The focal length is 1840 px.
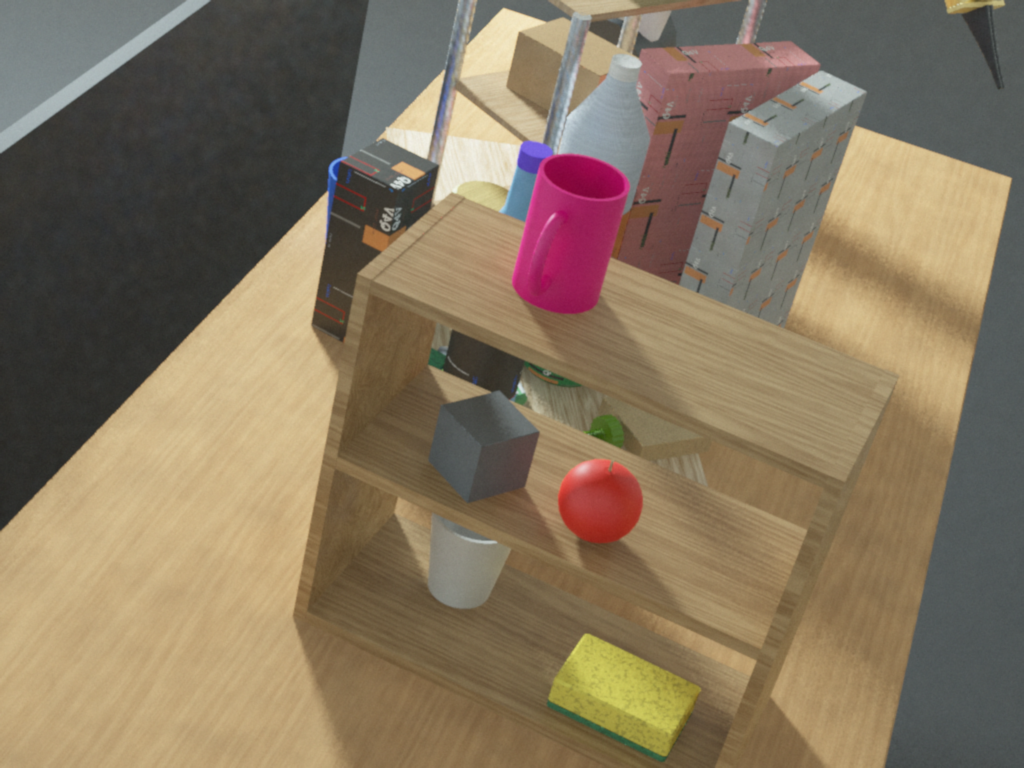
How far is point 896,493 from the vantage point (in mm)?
1877

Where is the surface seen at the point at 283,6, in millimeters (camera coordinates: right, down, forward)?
(-296, -490, 2393)

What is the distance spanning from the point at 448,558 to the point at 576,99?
0.660 metres

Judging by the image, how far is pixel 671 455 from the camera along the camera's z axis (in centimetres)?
184.3

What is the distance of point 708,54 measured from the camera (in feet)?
6.301

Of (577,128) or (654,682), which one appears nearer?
(654,682)

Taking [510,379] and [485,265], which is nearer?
[485,265]

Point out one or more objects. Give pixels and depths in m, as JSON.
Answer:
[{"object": "cube", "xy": [483, 446], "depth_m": 1.400}]

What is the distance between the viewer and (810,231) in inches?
78.72

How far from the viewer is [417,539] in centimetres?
164.3

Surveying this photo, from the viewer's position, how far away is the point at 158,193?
2.203 m

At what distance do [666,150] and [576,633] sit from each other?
0.579 metres

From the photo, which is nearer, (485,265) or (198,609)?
(485,265)

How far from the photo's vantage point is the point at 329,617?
153.8 cm

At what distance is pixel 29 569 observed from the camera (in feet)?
5.010

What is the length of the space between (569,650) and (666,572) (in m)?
0.187

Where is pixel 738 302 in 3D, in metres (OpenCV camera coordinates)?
(0.234, -0.084, 1.909)

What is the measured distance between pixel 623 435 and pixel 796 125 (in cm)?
35.1
